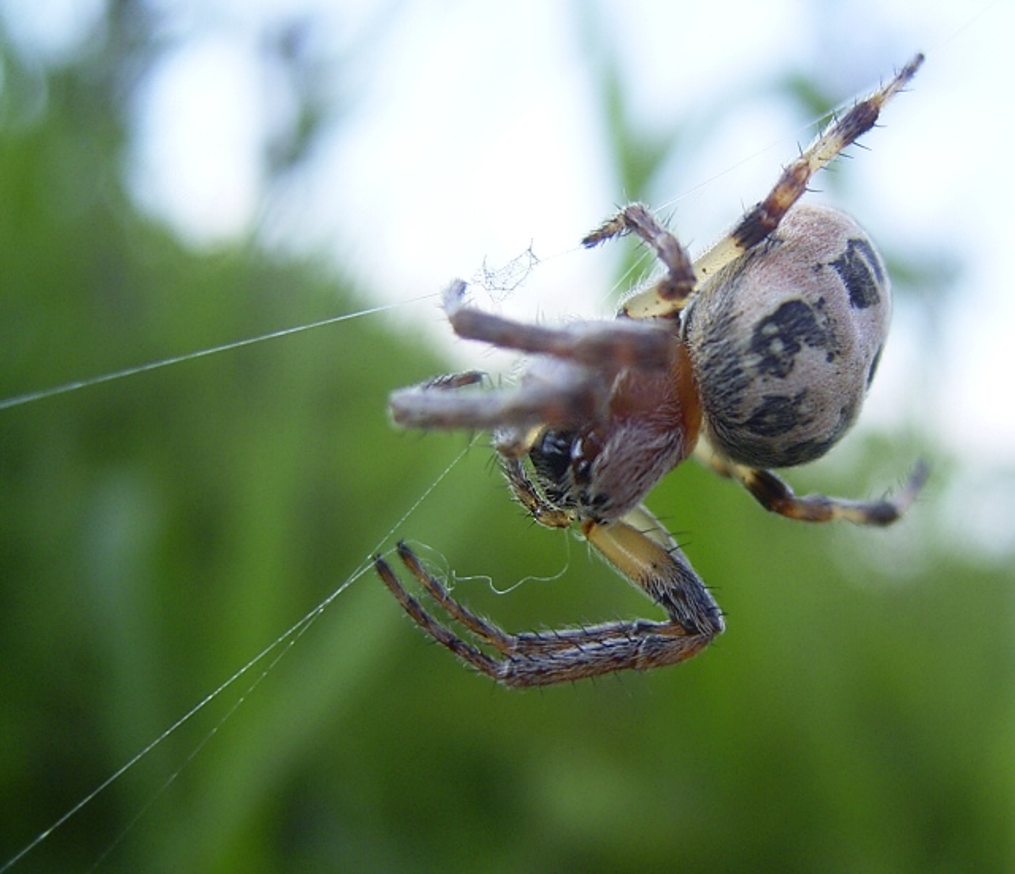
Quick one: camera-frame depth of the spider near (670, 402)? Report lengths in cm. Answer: 3.2
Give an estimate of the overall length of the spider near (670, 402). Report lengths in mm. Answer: 22
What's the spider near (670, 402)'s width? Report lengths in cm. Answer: 1.5
